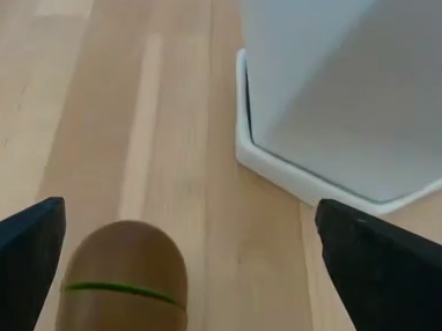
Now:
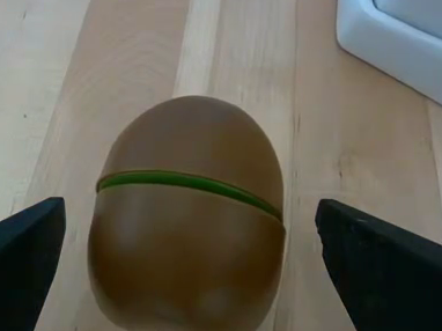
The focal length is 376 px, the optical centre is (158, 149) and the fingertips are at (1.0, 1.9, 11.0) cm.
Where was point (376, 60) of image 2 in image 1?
[263, 174]
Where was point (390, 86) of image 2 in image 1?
[275, 192]
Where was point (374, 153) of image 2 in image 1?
[262, 244]
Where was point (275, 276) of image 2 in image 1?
out of view
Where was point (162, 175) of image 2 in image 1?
[103, 280]
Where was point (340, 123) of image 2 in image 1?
[239, 221]
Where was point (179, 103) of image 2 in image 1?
[117, 226]
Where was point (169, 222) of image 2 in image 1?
[107, 312]
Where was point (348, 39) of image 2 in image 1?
[242, 159]
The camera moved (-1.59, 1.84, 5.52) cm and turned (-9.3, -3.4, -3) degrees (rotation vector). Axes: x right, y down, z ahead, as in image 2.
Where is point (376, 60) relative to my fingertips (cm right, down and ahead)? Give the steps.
Same point in image 1: (263, 174)
Lens distortion: small
With the camera's turn undone = (263, 174) rotated by (9.3, 3.4, 3) degrees = (288, 119)
Disparity in x = 288 − 376 = -88 px
Pixels from centre = 288 − 158 = 130 px
Depth = (focal length × move right − pixels from centre × move ahead) ÷ disparity = (376 × (-1.59) − 130 × 5.52) ÷ (-88) = (-597.84 − 717.6) ÷ (-88) = -1315.44 ÷ (-88) = 14.9 cm
Right of the camera = (x − centre x) × depth ÷ focal length = (376 − 158) × 14.9 ÷ 376 = 8.6 cm
Down from the camera = (y − centre y) × depth ÷ focal length = (60 − 149) × 14.9 ÷ 376 = -3.5 cm
From the fingertips = (right, down, depth) − fingertips = (8.6, -3.5, 14.9) − (1.0, 1.9, 11.0) = (7.6, -5.4, 3.9) cm
Would the fingertips close on that exact spot? no
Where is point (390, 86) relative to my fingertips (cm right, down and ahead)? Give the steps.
Same point in image 1: (275, 192)
Lens distortion: small
With the camera's turn undone = (275, 192) rotated by (9.3, 3.4, 3) degrees = (298, 138)
Disparity in x = 298 − 390 = -92 px
Pixels from centre = 298 − 158 = 140 px
Depth = (focal length × move right − pixels from centre × move ahead) ÷ disparity = (376 × (-1.59) − 140 × 5.52) ÷ (-92) = (-597.84 − 772.8) ÷ (-92) = -1370.64 ÷ (-92) = 14.9 cm
Right of the camera = (x − centre x) × depth ÷ focal length = (390 − 158) × 14.9 ÷ 376 = 9.2 cm
Down from the camera = (y − centre y) × depth ÷ focal length = (86 − 149) × 14.9 ÷ 376 = -2.5 cm
From the fingertips = (right, down, depth) − fingertips = (9.2, -2.5, 14.9) − (1.0, 1.9, 11.0) = (8.2, -4.4, 3.9) cm
Would the fingertips close on that exact spot? no
